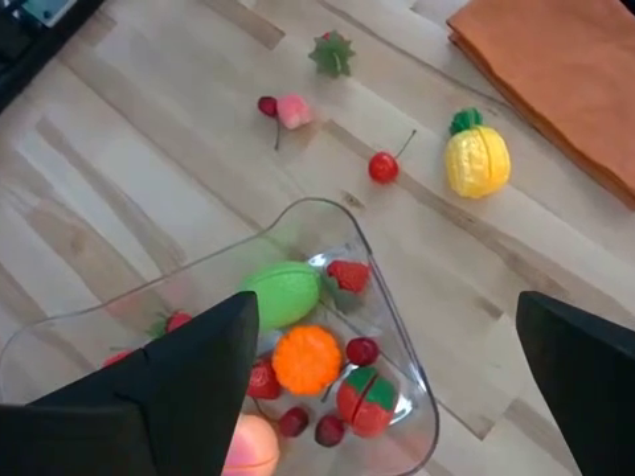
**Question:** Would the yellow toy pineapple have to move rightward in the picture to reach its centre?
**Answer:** no

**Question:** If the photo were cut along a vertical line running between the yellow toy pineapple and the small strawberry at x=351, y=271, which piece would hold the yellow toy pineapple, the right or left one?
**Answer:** right

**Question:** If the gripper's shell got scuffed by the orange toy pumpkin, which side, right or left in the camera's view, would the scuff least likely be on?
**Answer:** right

